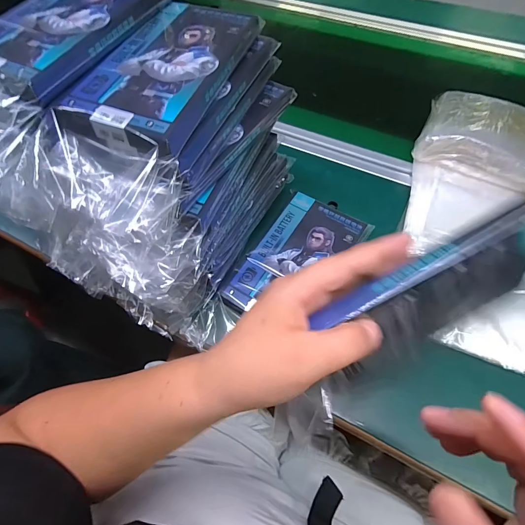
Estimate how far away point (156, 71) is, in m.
0.248
